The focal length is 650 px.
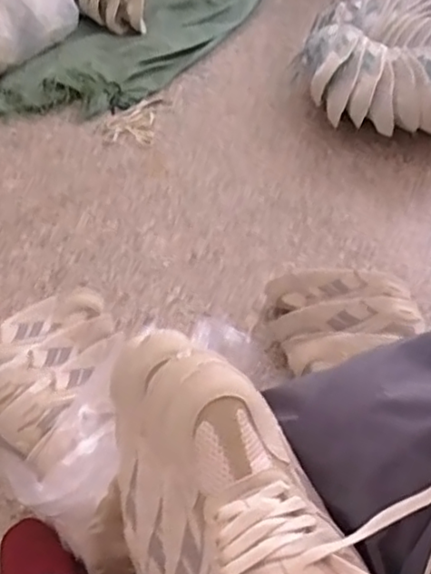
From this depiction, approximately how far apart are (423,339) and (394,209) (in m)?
0.808

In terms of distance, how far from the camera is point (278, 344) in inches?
39.19

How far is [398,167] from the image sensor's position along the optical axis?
1.302 m

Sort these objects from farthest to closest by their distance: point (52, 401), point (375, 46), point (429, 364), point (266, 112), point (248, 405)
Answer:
point (266, 112)
point (375, 46)
point (52, 401)
point (429, 364)
point (248, 405)

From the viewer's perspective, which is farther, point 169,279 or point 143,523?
point 169,279

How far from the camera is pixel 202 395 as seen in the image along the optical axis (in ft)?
1.279

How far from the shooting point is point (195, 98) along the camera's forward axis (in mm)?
1463

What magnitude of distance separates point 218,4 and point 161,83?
1.271 feet

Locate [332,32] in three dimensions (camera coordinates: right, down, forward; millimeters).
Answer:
(243, -523, 1366)

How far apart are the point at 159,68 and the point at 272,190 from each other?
16.86 inches

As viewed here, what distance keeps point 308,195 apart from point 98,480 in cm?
77.0

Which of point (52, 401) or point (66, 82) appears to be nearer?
point (52, 401)

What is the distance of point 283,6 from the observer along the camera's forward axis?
175.6 cm

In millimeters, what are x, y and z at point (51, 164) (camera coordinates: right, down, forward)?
(-318, -235, 1283)

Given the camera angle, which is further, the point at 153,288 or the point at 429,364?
the point at 153,288

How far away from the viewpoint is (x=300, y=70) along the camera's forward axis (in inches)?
56.43

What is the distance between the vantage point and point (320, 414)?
1.440ft

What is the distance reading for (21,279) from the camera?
1089 millimetres

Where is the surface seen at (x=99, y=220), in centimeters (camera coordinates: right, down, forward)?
(-21.1, -11.8, 119.1)

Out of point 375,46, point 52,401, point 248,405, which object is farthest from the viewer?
point 375,46

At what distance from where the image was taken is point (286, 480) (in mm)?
389

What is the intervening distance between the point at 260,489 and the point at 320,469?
0.063m

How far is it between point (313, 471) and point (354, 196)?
35.42 inches
